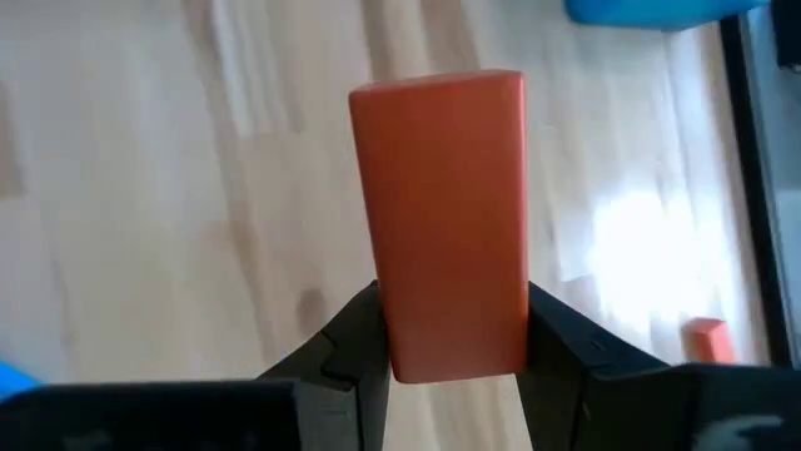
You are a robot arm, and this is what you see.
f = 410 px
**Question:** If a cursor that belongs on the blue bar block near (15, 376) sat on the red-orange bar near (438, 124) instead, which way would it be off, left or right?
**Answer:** right

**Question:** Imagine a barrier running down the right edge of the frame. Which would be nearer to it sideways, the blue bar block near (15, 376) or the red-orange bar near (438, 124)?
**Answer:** the red-orange bar

